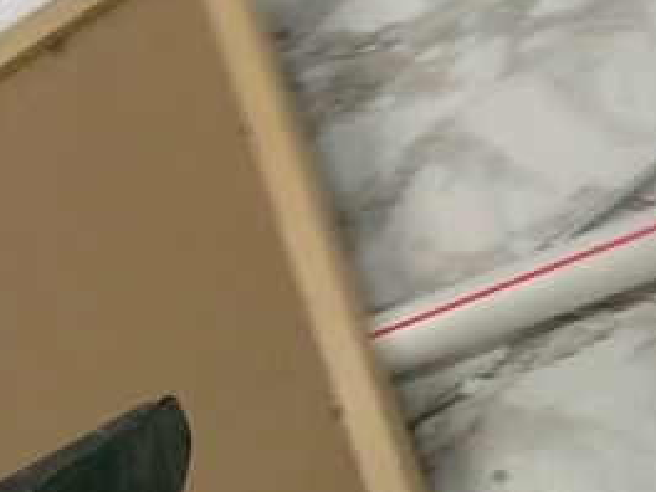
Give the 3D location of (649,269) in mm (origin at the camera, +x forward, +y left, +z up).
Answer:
(334, -114, -8)

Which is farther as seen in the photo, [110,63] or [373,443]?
[110,63]

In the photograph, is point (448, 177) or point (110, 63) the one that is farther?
point (110, 63)

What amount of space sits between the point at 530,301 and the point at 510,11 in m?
0.139

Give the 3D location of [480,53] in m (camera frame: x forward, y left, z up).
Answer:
(0.419, -0.066, 0.083)

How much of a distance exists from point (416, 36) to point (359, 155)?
59mm

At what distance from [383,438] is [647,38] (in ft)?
0.622

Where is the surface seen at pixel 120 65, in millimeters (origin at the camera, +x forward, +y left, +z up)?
(449, 88, 78)

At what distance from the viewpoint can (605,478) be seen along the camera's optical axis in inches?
13.39

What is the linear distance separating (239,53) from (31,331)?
15.3 centimetres

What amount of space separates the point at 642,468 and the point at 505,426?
5.6cm

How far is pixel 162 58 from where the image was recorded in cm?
43.8

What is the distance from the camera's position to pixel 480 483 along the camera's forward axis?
1.198ft

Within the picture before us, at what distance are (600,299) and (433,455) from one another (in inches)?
3.59

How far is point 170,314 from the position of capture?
414 millimetres

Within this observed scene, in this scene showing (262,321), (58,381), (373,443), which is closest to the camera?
(373,443)

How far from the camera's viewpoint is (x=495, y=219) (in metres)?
0.393

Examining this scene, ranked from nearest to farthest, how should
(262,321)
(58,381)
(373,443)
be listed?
1. (373,443)
2. (262,321)
3. (58,381)

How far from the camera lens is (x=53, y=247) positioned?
452 millimetres

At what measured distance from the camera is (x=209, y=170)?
1.364ft

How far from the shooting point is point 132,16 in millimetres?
450

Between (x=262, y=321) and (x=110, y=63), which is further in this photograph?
(x=110, y=63)

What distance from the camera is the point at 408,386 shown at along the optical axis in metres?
0.393
